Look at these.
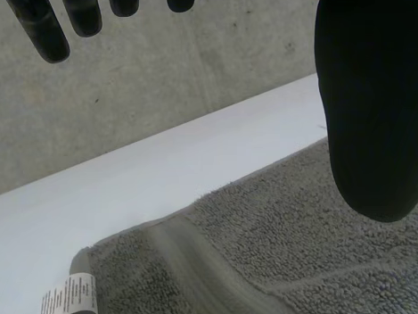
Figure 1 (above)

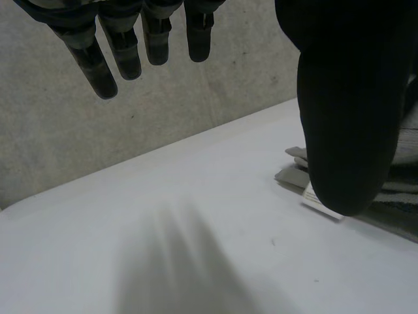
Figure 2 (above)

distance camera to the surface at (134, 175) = 53.7 cm
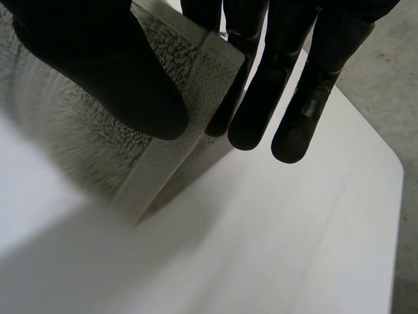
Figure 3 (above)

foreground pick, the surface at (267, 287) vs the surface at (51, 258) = the surface at (51, 258)
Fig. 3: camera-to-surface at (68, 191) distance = 17.7 cm
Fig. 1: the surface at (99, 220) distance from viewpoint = 40.5 cm
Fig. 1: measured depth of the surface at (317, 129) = 47.9 cm
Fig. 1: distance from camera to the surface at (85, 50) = 61.5 cm
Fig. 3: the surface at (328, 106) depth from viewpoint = 54.1 cm
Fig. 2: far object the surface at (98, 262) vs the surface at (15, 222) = the surface at (15, 222)
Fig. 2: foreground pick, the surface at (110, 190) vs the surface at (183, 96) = the surface at (110, 190)
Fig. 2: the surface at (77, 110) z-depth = 60.9 cm
